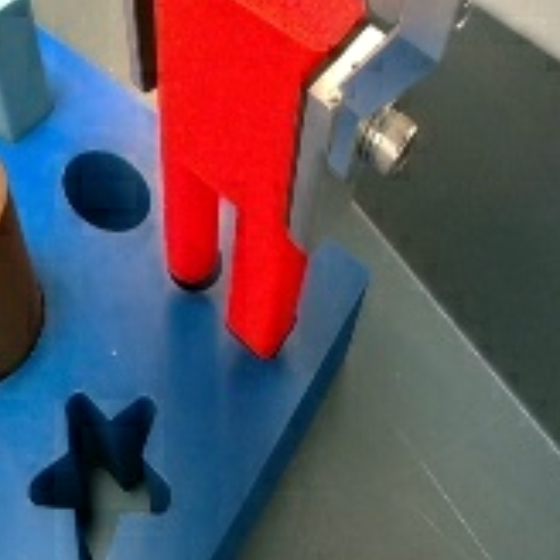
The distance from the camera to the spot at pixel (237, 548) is two hundred three millimetres.
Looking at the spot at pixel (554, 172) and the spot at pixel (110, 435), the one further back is the spot at pixel (554, 172).
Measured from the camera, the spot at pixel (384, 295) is two hundred eighty-three millimetres away.
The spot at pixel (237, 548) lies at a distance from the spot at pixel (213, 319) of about sixty-four millimetres.
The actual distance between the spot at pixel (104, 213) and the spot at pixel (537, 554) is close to two hundred twenty-two millimetres.
